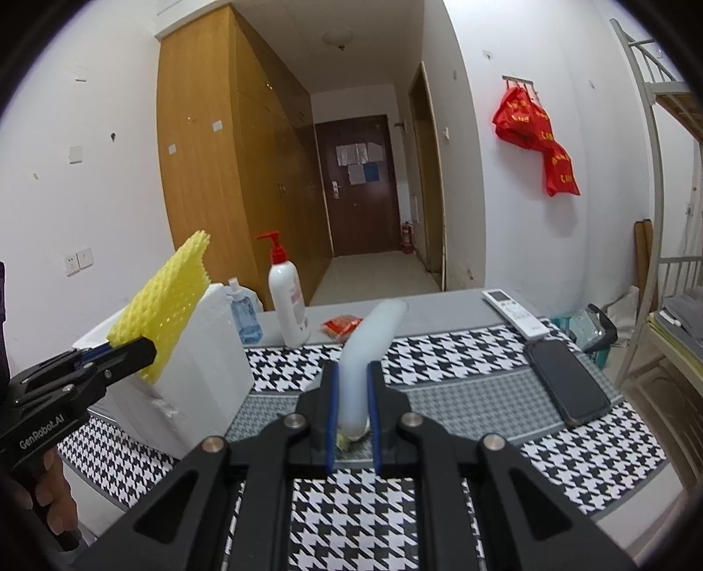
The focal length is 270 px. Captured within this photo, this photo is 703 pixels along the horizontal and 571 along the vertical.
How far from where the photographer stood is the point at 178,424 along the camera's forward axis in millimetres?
208

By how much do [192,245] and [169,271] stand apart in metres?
0.030

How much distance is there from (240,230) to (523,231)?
1.572 metres

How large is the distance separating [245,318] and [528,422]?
0.486 meters

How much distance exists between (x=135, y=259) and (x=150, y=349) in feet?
4.873

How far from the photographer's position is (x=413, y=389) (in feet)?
1.079

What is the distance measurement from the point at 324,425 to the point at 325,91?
4302mm

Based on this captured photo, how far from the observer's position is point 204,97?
3.550 ft

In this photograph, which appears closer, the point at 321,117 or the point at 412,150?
the point at 412,150

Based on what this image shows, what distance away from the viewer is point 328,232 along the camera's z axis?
3809mm

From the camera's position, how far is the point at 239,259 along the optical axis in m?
1.498

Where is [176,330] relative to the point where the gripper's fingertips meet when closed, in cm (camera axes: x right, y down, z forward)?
(-12.8, -1.4, 3.4)

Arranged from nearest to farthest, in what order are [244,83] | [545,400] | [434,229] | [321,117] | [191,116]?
[545,400] → [191,116] → [244,83] → [434,229] → [321,117]

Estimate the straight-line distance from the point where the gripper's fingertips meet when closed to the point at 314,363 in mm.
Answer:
295

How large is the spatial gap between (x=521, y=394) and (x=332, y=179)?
384.0cm

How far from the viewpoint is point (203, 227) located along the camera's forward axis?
4.668ft

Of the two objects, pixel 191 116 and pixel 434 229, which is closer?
pixel 191 116

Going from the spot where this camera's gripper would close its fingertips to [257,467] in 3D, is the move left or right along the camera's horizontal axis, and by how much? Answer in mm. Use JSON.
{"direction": "left", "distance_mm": 26}

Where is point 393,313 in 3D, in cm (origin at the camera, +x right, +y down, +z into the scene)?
(2.6, 0.9, 17.0)

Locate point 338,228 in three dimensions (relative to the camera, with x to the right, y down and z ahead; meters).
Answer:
(-0.206, -1.047, 3.891)

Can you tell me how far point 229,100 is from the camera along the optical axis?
1102mm

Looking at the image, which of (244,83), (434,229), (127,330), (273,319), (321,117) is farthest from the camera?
(321,117)

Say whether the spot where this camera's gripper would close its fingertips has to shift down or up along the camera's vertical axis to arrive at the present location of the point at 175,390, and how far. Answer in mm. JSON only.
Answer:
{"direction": "down", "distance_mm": 55}

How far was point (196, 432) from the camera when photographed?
230mm

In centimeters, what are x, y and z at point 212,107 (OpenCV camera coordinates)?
(-81.1, -111.6, 111.4)

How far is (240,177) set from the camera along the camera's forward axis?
4.331 feet
